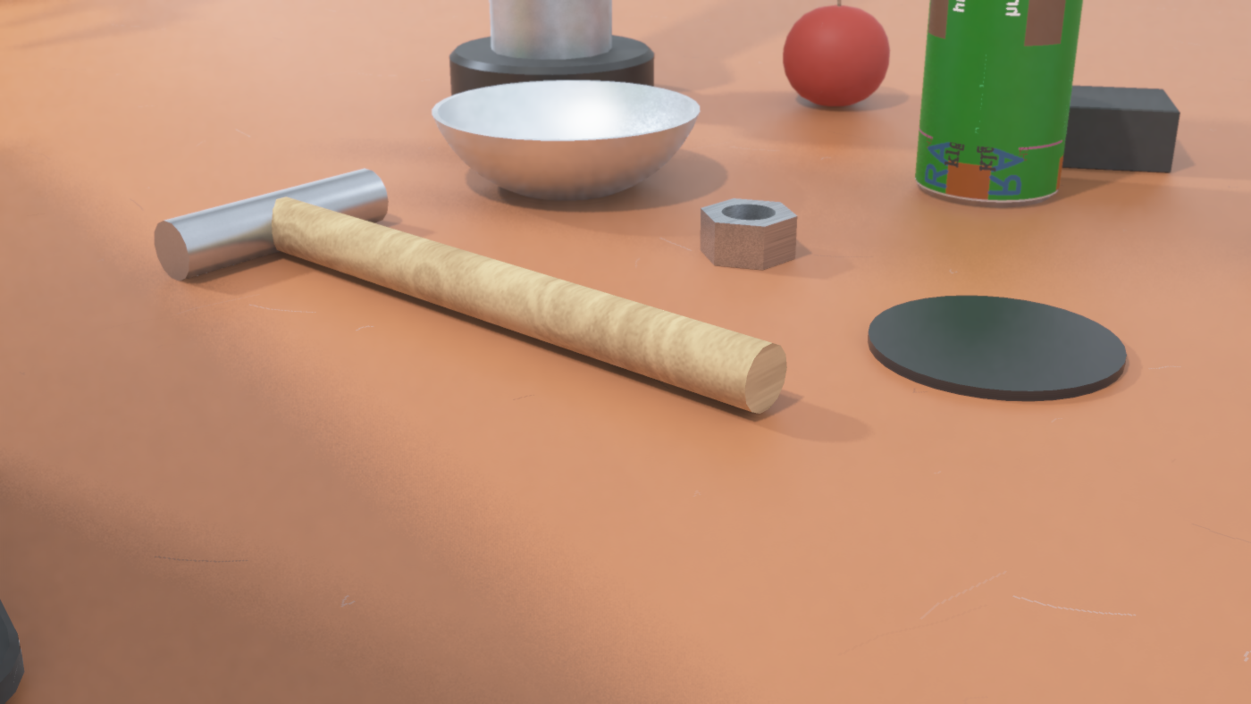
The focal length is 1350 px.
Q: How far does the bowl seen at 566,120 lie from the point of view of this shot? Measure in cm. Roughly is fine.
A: 77 centimetres
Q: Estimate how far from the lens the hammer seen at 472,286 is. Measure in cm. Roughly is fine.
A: 53 centimetres
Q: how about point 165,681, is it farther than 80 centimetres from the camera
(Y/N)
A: N
